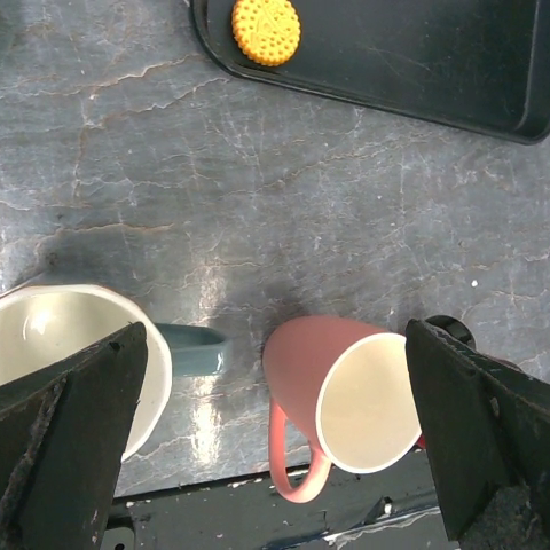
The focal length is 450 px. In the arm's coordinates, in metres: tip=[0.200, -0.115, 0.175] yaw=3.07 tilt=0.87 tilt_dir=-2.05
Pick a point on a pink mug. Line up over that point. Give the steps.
Pink mug: at (344, 411)
Spot straight below the gripper: (169, 286)
Gap right in the picture ≈ 0.096 m
Gap up in the picture ≈ -0.078 m
Picture right, in the arm's axes = (cos(yaw), sin(yaw)) = (cos(3.07), sin(3.07)) = (-0.997, 0.072)
Picture up, in the arm's axes = (-sin(yaw), cos(yaw)) = (-0.072, -0.997)
Move = gap right × picture right + gap up × picture up = 0.096 × (-0.997, 0.072) + (-0.078) × (-0.072, -0.997) = (-0.090, 0.085) m
Target = tip + move = (0.200, -0.115) + (-0.090, 0.085) = (0.110, -0.030) m
Distance to move = √((-0.090)² + 0.085²) = 0.124 m
Lined up already (within 0.02 m)? 0.124 ≥ 0.02, so no
